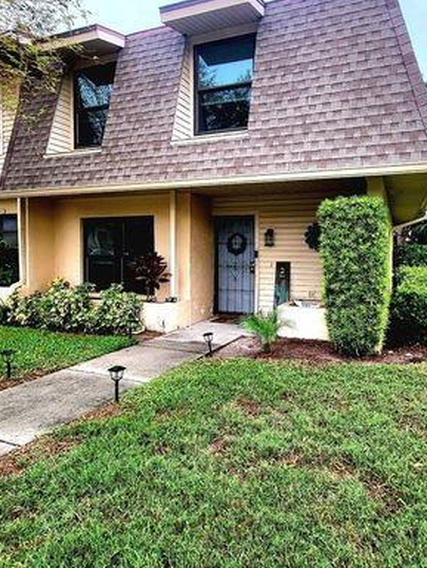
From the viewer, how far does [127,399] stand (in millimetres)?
4737

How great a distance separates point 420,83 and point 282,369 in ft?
15.1

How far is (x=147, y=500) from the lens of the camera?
2.90 metres

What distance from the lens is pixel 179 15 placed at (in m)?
7.34

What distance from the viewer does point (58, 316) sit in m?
8.68

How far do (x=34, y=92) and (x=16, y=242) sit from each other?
138 inches

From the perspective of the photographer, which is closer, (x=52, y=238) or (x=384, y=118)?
(x=384, y=118)

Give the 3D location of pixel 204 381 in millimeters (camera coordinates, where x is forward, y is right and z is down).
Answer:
(5084, -74, 1141)

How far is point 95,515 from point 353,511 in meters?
1.61

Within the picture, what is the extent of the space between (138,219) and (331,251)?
4.53m

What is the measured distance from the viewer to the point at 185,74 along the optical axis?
7969 mm

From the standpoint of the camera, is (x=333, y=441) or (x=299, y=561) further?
(x=333, y=441)

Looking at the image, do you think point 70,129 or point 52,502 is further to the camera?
point 70,129

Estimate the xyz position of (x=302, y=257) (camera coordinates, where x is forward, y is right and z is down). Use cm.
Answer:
(814, 181, -56)

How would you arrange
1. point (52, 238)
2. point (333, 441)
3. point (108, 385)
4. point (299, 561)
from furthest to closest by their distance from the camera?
point (52, 238) → point (108, 385) → point (333, 441) → point (299, 561)

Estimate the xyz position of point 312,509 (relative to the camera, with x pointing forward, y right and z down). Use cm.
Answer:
(268, 64, 142)

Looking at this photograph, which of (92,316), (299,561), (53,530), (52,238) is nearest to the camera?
(299,561)

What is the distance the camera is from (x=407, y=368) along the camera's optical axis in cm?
527

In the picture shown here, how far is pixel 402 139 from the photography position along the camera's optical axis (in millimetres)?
5513

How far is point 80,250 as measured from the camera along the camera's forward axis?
9598 millimetres

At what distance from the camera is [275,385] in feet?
15.8

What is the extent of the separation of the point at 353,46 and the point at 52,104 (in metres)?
6.48

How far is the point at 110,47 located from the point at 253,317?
6.55 meters
